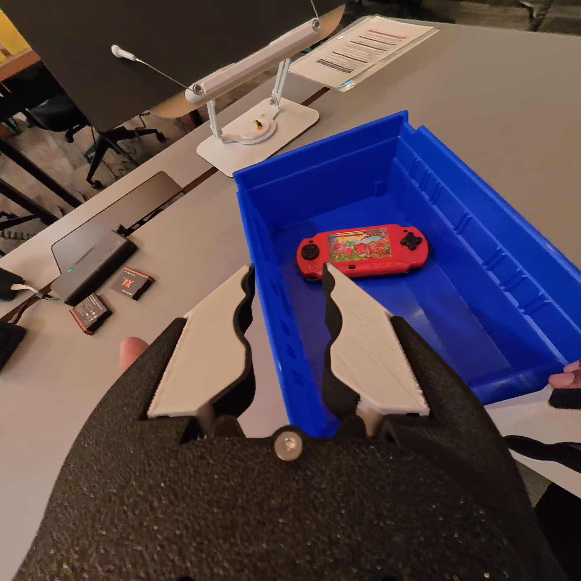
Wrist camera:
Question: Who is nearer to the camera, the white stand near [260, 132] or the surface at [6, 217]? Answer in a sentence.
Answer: Comparing the white stand near [260, 132] and the surface at [6, 217], the smaller distance from the camera belongs to the white stand near [260, 132].

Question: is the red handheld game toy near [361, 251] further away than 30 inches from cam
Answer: No

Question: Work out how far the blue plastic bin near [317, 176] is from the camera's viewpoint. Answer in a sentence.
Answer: From the viewpoint of this photo, the blue plastic bin near [317, 176] is 12 inches away.

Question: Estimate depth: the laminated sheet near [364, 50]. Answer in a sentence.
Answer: The laminated sheet near [364, 50] is at a depth of 22 inches.

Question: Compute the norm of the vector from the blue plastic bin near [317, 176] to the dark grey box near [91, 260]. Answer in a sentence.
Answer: The real-world distance between the blue plastic bin near [317, 176] and the dark grey box near [91, 260] is approximately 15 inches.

